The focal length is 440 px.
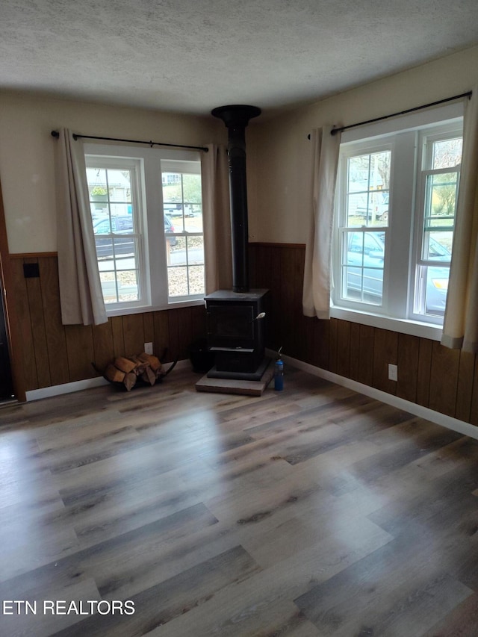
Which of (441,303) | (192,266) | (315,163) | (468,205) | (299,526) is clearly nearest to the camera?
(299,526)

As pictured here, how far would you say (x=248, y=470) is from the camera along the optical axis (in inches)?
107

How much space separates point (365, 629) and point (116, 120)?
409 cm

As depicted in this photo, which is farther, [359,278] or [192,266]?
[192,266]

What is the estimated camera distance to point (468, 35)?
2611mm

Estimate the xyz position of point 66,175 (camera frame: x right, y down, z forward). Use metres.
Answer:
(-1.45, -1.20, 3.71)

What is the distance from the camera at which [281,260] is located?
15.3 ft

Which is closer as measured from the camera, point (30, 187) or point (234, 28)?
point (234, 28)

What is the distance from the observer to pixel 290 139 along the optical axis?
4.33m

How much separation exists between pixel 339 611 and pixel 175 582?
26.8 inches

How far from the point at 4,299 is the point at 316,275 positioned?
2.70 m

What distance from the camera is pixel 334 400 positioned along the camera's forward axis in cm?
376

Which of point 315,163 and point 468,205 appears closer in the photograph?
point 468,205

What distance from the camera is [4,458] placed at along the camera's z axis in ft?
9.61

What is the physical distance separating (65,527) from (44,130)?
3099mm

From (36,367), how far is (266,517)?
2.60m

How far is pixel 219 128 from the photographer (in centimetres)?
456

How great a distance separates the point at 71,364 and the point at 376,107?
11.1 feet

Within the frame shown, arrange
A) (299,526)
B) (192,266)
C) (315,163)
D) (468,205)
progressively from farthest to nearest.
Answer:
(192,266) → (315,163) → (468,205) → (299,526)

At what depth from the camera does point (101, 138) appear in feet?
12.9

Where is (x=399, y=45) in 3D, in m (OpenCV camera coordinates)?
(0.99, -1.69, 2.75)

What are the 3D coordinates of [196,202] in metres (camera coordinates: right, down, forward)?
(-0.45, -1.21, 4.62)

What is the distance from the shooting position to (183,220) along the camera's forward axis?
15.0ft
